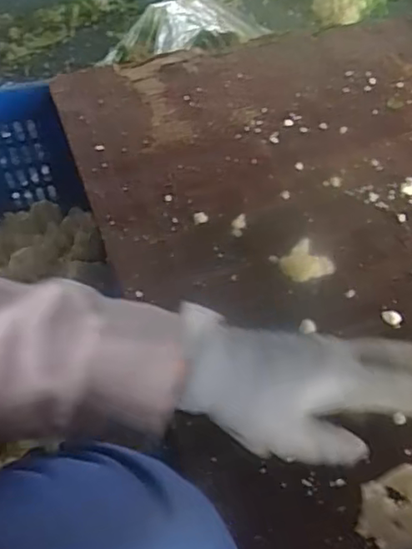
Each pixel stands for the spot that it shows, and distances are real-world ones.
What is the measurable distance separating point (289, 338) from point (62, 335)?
0.136 metres

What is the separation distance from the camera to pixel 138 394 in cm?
34.9

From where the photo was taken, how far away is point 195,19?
2.896 ft

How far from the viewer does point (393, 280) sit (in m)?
0.542

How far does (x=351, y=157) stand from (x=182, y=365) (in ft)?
1.217

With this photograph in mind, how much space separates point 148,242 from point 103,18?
99.3cm

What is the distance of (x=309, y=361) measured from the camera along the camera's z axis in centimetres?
36.4

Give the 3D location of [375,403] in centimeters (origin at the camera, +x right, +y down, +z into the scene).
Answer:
(9.8, 7.4, 35.7)

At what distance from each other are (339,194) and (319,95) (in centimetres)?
15.3

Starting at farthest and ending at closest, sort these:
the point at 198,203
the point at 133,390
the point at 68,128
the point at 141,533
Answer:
the point at 68,128 → the point at 198,203 → the point at 133,390 → the point at 141,533

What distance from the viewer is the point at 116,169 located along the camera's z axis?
2.103 feet

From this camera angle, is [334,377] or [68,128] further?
[68,128]

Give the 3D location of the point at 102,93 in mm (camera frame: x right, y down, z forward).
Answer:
(-120, -210, 708)

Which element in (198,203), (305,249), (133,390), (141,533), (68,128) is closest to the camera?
(141,533)

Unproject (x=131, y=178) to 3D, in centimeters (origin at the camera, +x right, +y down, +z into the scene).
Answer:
(-7.7, -9.8, 63.0)

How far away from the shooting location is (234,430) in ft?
1.187

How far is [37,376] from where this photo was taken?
331 millimetres

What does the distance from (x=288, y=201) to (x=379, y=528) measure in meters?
0.311

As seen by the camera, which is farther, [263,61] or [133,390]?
[263,61]

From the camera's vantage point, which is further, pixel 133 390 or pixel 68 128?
pixel 68 128

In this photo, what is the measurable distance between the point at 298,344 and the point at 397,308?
0.185 m

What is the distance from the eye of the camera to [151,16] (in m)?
0.967

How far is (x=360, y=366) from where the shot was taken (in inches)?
14.48
